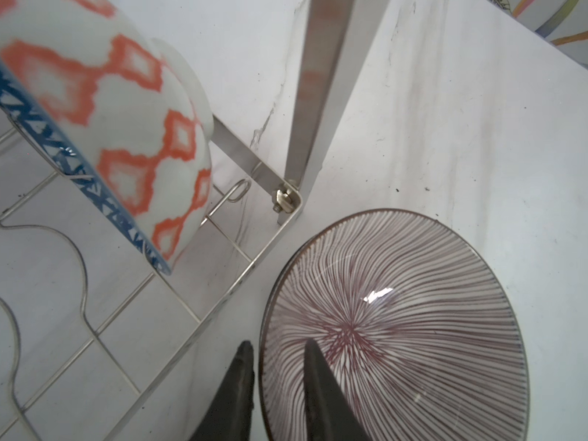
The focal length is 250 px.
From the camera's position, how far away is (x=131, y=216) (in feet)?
0.211

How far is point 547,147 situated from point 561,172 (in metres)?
0.023

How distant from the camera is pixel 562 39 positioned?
31.8 cm

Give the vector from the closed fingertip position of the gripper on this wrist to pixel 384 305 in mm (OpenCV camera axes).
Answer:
(56, -4, 47)

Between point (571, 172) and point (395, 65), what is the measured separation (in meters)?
0.175

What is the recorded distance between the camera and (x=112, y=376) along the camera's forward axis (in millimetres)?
145

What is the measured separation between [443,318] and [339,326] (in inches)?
2.06

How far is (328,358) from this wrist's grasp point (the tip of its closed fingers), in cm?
5.5

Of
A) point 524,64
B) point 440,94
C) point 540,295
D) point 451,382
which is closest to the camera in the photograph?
point 451,382

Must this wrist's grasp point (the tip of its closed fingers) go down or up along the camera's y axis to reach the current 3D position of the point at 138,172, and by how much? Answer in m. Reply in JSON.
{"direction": "up", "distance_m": 0.061}

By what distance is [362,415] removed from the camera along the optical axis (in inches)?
5.10

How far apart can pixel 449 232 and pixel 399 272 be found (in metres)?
0.031

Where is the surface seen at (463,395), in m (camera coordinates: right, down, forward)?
(0.079, 0.077, 0.123)

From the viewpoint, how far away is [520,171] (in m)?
0.223

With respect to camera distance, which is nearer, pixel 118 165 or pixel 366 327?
pixel 118 165

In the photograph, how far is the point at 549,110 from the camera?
0.800 feet

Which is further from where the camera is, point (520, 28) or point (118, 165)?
point (520, 28)

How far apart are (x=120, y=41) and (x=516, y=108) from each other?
0.312 metres

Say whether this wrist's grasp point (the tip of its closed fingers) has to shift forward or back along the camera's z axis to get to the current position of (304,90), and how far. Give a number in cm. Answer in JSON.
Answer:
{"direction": "back", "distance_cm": 3.0}

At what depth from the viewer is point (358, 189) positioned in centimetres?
19.9

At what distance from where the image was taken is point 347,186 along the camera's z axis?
0.651ft

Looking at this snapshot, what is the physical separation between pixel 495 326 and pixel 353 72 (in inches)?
4.85

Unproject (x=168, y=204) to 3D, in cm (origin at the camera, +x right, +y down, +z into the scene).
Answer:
(-4.0, -0.5, 7.5)

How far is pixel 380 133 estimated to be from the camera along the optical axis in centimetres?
21.5

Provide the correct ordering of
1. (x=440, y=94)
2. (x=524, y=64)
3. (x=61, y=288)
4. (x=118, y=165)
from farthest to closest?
1. (x=524, y=64)
2. (x=440, y=94)
3. (x=61, y=288)
4. (x=118, y=165)

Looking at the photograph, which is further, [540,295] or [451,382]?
[540,295]

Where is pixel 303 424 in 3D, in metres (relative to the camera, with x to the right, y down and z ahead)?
(0.004, 0.085, 0.114)
